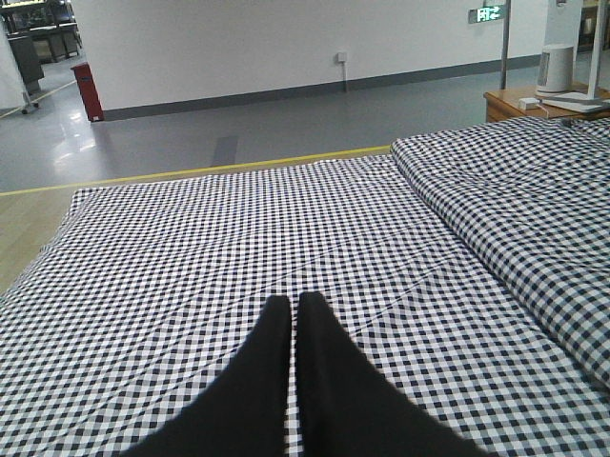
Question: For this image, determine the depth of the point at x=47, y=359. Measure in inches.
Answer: 31.8 inches, roughly.

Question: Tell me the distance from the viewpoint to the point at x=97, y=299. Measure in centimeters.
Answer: Estimated at 96.1 centimeters.

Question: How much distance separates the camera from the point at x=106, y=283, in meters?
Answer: About 1.017 meters from the camera.

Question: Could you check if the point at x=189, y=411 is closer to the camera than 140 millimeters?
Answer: Yes.

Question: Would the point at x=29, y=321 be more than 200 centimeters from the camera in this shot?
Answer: No.

